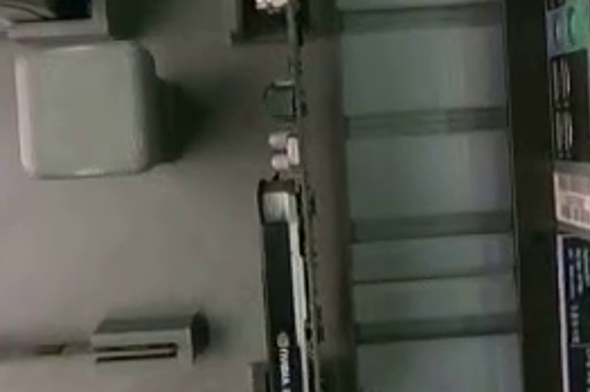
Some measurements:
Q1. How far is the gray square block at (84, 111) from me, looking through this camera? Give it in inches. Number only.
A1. 7

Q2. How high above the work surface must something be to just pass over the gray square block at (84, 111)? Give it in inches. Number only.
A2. 6

